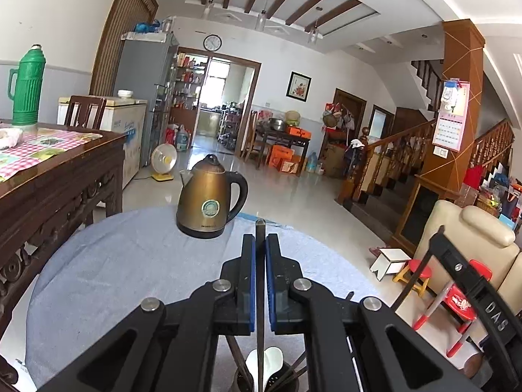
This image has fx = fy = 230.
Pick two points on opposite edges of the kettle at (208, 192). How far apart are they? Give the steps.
True size ≈ 22.2 cm
Opposite edges: (181, 230), (225, 170)
Size in the image = √((225 − 181)² + (230 − 170)²) = 74 px
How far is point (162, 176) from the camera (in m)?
2.568
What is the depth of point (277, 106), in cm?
462.4
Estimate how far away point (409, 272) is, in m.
1.559
